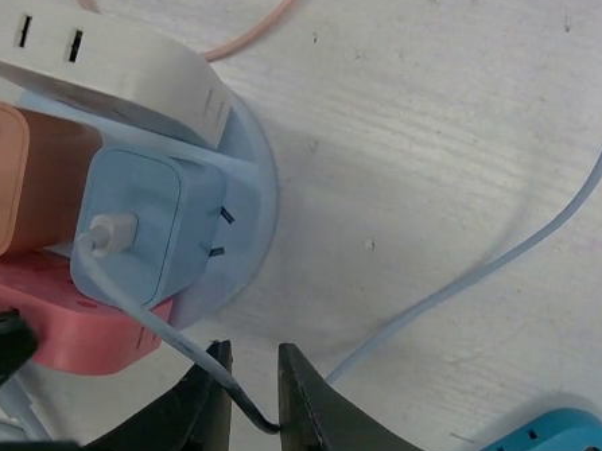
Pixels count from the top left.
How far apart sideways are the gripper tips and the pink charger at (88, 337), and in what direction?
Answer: Best guess: 4.2 cm left.
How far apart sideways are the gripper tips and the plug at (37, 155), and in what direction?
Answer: Best guess: 5.9 cm left.
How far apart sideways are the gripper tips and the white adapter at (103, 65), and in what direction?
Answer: Best guess: 3.3 cm left.
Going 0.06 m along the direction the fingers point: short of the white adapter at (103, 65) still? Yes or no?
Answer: no
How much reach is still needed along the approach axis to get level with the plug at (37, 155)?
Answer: Close to 3.9 cm.
